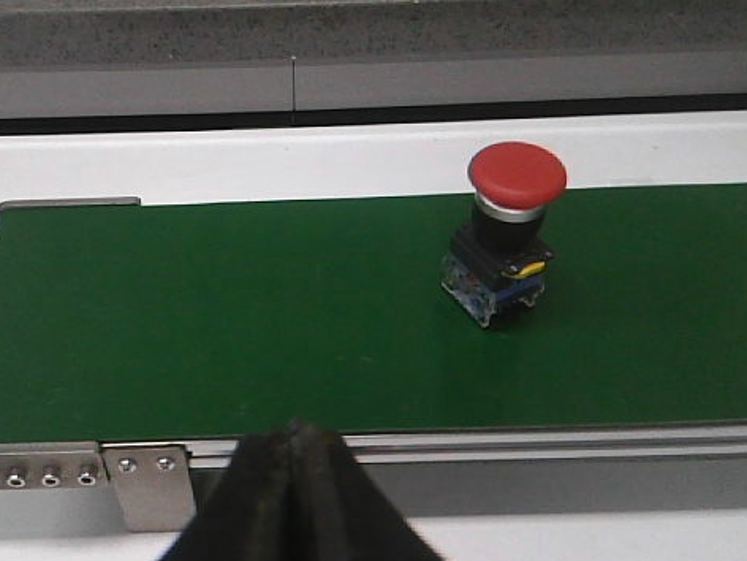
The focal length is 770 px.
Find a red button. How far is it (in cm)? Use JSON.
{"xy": [516, 175], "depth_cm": 29.7}
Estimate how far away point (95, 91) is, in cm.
55.6
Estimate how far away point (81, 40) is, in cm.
51.9
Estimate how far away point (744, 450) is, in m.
0.321
